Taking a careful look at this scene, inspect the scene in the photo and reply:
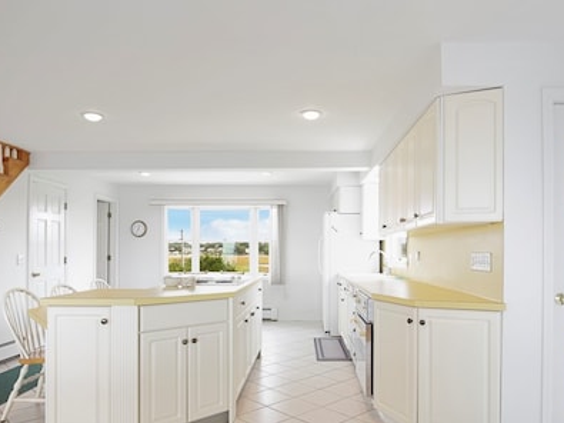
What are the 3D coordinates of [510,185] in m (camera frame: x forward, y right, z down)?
(2.50, 1.33, -0.15)

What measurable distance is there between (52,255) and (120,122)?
8.90 ft

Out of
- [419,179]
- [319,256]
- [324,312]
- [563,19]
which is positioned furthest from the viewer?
[319,256]

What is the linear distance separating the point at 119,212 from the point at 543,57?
704 cm

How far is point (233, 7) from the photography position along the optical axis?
87.6 inches

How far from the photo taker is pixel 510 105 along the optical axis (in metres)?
2.54

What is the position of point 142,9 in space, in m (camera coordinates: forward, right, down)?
(2.26, -0.67, -0.97)

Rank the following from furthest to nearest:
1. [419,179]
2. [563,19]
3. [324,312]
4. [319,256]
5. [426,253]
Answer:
1. [319,256]
2. [324,312]
3. [426,253]
4. [419,179]
5. [563,19]

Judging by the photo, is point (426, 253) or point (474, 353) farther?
point (426, 253)

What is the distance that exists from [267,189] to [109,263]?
3.07 m

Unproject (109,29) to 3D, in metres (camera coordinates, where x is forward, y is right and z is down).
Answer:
(2.48, -0.91, -0.96)

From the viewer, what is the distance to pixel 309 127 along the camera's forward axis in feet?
14.1

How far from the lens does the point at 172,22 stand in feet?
7.81

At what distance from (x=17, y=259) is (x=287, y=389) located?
11.8ft

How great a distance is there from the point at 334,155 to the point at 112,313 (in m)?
3.36

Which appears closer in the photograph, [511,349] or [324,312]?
[511,349]

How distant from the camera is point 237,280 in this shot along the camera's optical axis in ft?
13.0

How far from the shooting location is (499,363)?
2393 millimetres

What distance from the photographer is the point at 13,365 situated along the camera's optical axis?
15.4ft

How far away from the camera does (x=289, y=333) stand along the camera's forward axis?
20.6 ft

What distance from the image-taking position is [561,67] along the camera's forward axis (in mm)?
2550

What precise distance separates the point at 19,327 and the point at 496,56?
12.2ft

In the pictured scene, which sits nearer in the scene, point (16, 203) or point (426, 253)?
point (426, 253)
